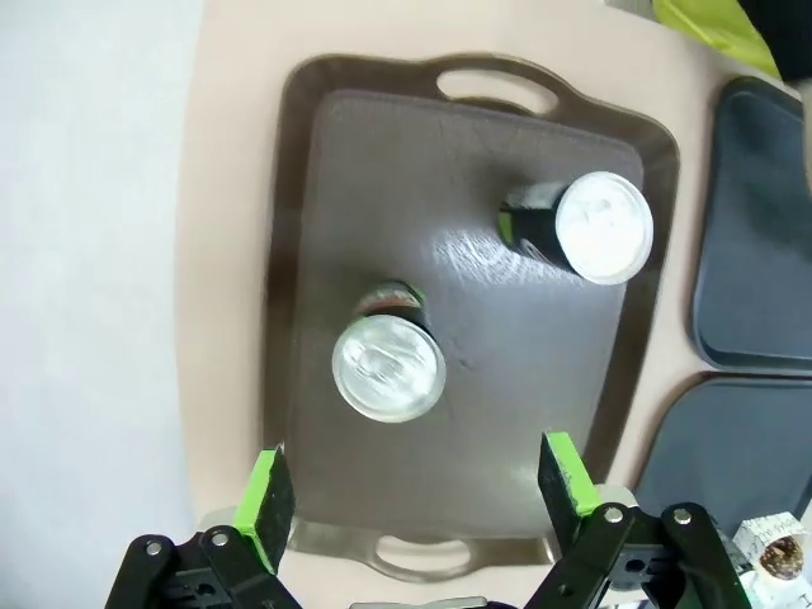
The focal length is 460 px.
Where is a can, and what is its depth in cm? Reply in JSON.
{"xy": [387, 355], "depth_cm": 21.4}
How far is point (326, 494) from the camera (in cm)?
37.2
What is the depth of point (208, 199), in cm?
30.9
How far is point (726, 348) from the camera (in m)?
0.35
